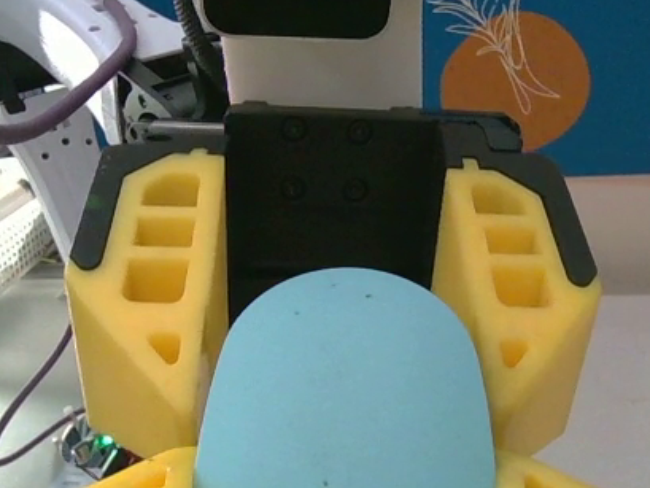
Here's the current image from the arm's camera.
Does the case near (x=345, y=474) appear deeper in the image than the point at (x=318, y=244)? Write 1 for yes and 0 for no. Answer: 0
